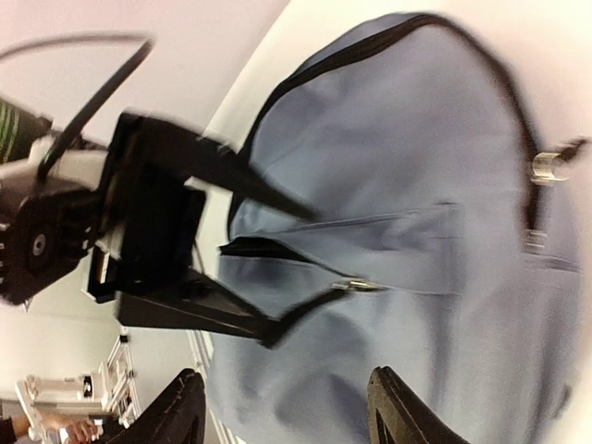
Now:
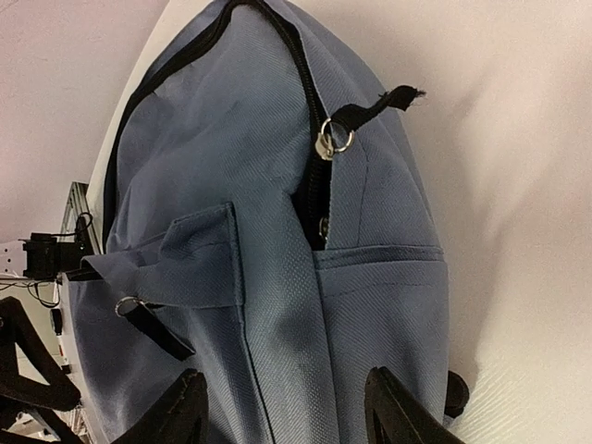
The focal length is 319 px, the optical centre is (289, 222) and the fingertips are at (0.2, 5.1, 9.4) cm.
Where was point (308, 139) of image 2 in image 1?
[524, 163]
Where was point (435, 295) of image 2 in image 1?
[577, 302]
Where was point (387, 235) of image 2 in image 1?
[562, 250]
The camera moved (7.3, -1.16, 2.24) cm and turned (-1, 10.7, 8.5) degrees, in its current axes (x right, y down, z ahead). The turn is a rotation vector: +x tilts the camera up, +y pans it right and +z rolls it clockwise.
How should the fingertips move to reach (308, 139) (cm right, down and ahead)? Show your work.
In image 1: (524, 163)
Lens distortion: too large to triangulate
Estimated depth ≈ 12.4 cm
Right of the camera = (x - centre x) * depth / focal length = (308 - 289) * 12.4 / 319 = 0.7 cm
Down from the camera = (y - centre y) * depth / focal length = (139 - 222) * 12.4 / 319 = -3.2 cm
From the fingertips = (right, down, depth) - fingertips = (0.7, -3.2, 12.4) - (0.2, 5.1, 9.4) = (0.5, -8.3, 3.0) cm
Would the fingertips close on that exact spot? no
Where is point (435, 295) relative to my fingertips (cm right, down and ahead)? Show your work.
In image 1: (577, 302)
Lens distortion: too large to triangulate
Estimated depth ≈ 13.1 cm
Right of the camera ≈ 6.6 cm
Down from the camera ≈ 3.3 cm
From the fingertips = (right, down, depth) - fingertips = (6.6, 3.3, 13.1) - (0.2, 5.1, 9.4) = (6.4, -1.8, 3.7) cm
Would the fingertips close on that exact spot? no
